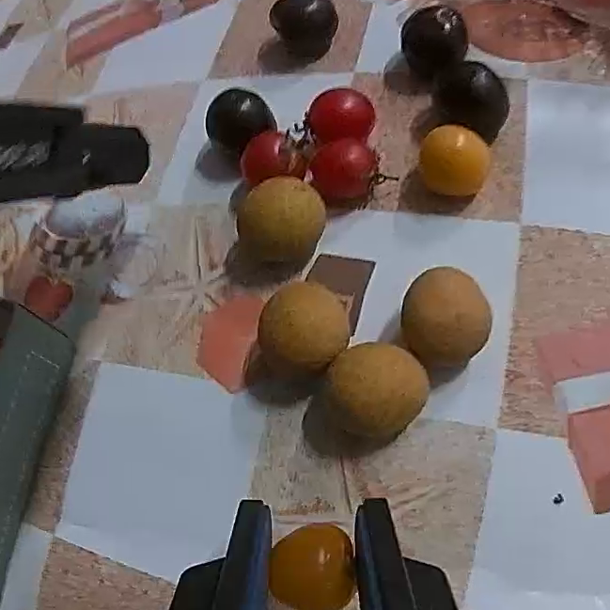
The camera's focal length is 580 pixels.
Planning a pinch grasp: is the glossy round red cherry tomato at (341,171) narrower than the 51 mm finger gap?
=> yes
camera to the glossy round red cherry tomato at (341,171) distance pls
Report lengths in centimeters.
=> about 17.3 cm
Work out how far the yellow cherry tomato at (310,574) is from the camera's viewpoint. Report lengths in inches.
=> about 4.2 in
